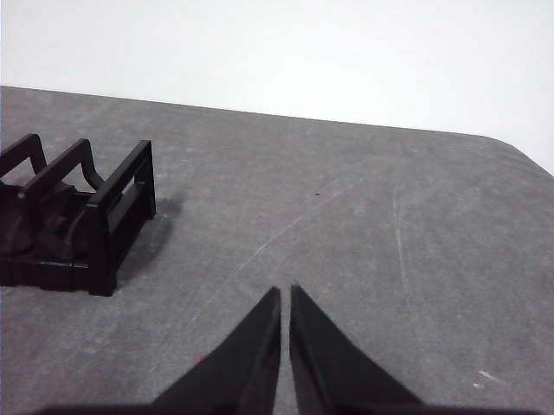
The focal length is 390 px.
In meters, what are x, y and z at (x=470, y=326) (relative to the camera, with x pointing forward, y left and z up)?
(0.306, -0.145, -0.094)

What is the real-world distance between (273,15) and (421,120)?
0.325 m

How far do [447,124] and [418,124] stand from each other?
5.4cm

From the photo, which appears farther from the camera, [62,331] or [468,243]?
[468,243]

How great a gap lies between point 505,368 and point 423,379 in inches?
2.54

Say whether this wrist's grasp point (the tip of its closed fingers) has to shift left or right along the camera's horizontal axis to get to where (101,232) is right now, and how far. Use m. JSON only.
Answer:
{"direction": "left", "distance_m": 0.123}

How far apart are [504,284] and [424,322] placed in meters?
0.109

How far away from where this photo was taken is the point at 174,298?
0.973 ft

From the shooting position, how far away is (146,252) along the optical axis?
1.115 feet

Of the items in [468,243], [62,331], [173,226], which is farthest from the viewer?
[468,243]

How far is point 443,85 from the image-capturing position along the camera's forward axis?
2.272ft

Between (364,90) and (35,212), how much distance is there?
57.2cm

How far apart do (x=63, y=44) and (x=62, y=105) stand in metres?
0.113

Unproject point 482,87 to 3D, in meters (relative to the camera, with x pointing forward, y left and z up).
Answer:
(0.694, -0.351, 0.210)

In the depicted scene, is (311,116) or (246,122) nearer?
(246,122)

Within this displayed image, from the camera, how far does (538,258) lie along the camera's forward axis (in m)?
0.400

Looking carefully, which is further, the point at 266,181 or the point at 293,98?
the point at 293,98

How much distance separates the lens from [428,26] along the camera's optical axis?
2.113ft

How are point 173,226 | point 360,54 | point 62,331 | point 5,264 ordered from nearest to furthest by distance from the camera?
1. point 62,331
2. point 5,264
3. point 173,226
4. point 360,54

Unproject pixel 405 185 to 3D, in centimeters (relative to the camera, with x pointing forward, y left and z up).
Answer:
(51.8, -16.1, 2.8)

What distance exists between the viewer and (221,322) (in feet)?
0.924

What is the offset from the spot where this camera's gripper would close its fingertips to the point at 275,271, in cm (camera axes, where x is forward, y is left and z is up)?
(21.4, 0.8, -2.7)

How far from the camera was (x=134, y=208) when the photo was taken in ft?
1.101

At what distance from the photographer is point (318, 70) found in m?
0.680

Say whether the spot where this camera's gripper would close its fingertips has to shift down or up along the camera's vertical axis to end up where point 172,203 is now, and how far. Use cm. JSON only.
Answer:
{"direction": "up", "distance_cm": 3.3}

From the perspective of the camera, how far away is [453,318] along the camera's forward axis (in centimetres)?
31.2

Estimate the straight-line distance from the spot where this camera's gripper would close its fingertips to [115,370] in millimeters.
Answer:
171
